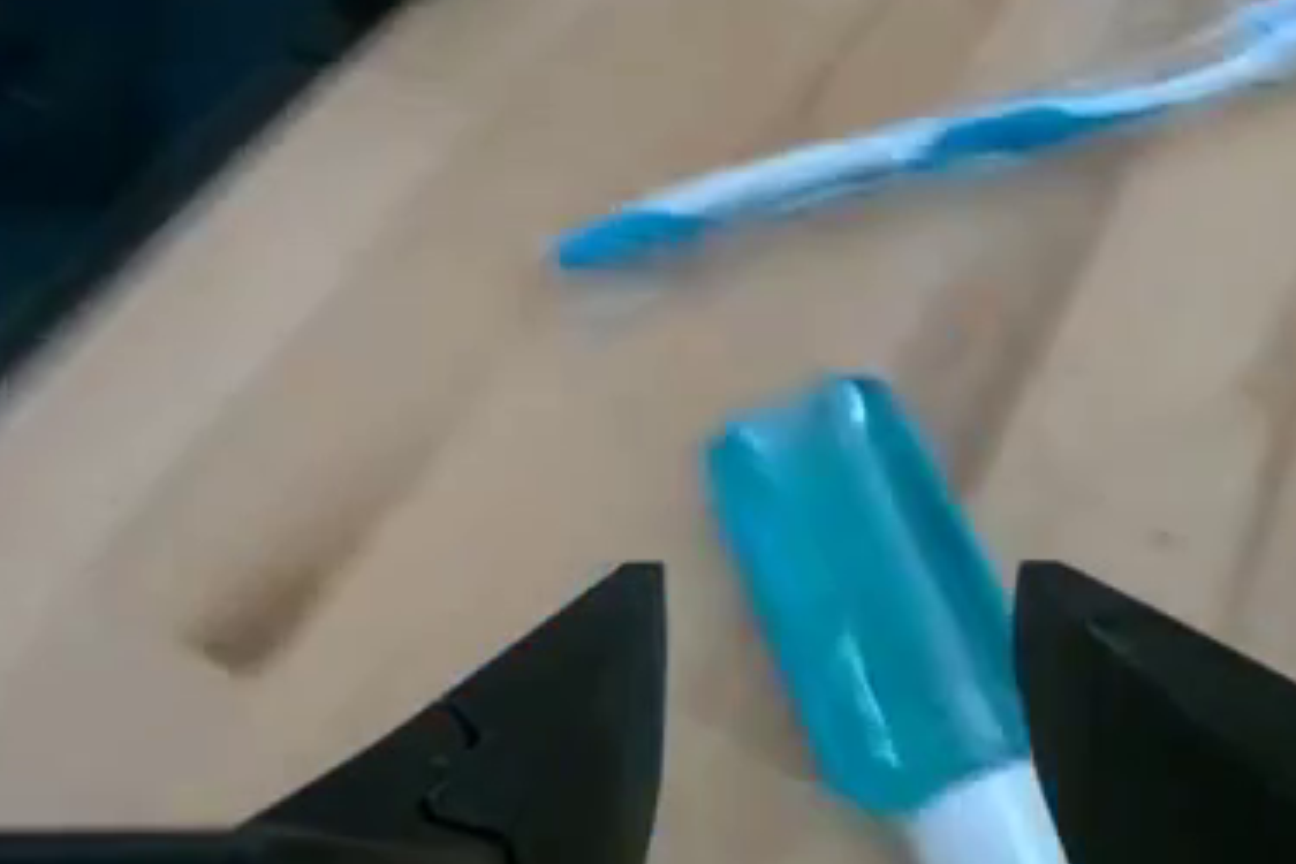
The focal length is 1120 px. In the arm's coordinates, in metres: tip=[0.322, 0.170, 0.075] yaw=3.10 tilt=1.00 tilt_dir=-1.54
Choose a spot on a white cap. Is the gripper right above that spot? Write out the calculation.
White cap: at (997, 862)
Spot straight below the gripper: (853, 827)
Gap right in the picture ≈ 0.020 m
Gap up in the picture ≈ -0.008 m
Picture right, in the arm's axes = (cos(yaw), sin(yaw)) = (cos(3.10), sin(3.10)) = (-0.999, 0.042)
Picture up, in the arm's axes = (-sin(yaw), cos(yaw)) = (-0.042, -0.999)
Move = gap right × picture right + gap up × picture up = 0.020 × (-0.999, 0.042) + (-0.008) × (-0.042, -0.999) = (-0.020, 0.009) m
Target = tip + move = (0.322, 0.170) + (-0.020, 0.009) = (0.302, 0.179) m
Length of the move = √((-0.020)² + 0.009²) = 0.022 m
Lined up (within 0.02 m)? 0.022 ≥ 0.02, so no
